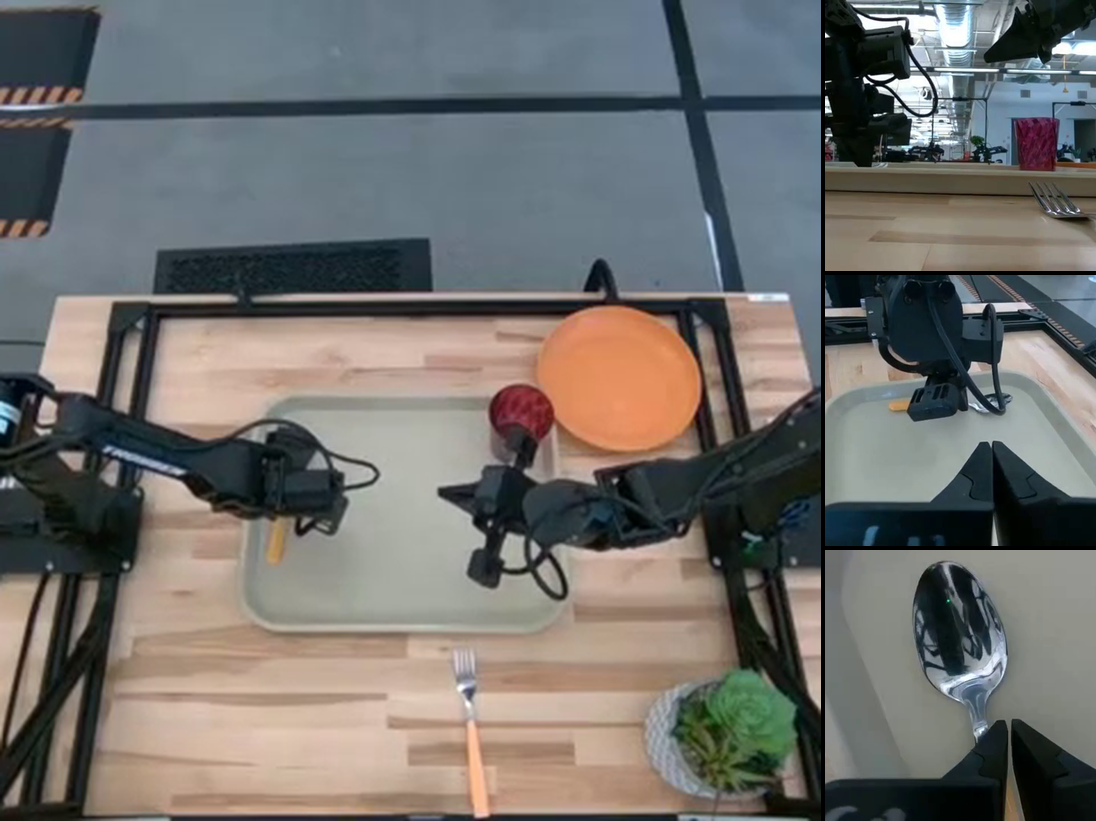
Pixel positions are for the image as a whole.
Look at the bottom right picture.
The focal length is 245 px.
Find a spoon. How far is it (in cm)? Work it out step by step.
Position in the image: (959, 633)
Opposite edges: (920, 663), (1005, 638)
Size in the image = sqrt((1005 - 920)^2 + (663 - 638)^2) = 89 px
Real size: about 4.4 cm
Depth = focal length * real size / size in the image = 245 * 4.4 / 89 = 12.1 cm
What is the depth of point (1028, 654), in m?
0.124
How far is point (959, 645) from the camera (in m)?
0.117
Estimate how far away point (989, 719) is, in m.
0.124
